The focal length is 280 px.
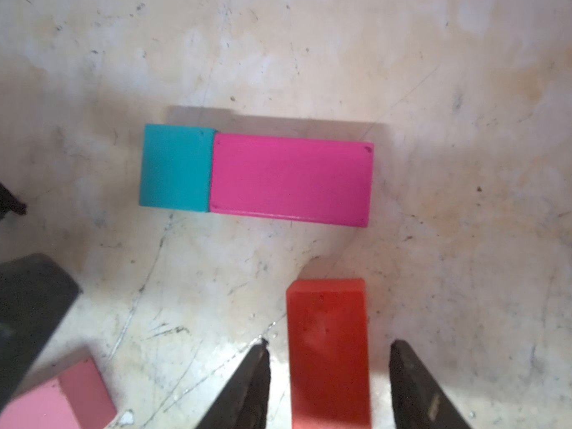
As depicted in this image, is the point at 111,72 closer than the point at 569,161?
No

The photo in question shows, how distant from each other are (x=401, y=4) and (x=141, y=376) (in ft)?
0.611

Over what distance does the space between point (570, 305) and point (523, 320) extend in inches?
0.71

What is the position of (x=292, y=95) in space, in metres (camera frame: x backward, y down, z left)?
(-0.117, -0.047, -0.004)

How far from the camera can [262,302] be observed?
12.3 centimetres

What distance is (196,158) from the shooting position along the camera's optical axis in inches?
4.42

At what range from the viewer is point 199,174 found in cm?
11.2

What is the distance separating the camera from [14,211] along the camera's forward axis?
0.151 meters

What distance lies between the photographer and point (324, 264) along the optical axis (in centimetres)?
11.6

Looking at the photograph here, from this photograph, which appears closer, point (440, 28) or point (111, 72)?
point (440, 28)

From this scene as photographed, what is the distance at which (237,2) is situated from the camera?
0.122m

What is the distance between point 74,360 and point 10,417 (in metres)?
0.025

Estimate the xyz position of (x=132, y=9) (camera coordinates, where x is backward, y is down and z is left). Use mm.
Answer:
(-134, -86, 67)

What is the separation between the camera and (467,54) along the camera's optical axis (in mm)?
99

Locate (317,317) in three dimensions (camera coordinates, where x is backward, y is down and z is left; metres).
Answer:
(-0.103, 0.035, -0.012)

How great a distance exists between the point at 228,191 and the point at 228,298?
0.046m

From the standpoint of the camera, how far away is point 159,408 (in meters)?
0.137

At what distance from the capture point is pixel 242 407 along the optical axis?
7.1cm

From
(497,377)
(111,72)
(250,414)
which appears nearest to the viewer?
(250,414)

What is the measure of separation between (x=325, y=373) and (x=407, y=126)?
3.67 inches

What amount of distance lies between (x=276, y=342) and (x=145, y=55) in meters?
0.132

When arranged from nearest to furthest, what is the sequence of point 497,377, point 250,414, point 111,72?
point 250,414
point 497,377
point 111,72

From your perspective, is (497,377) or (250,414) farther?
(497,377)
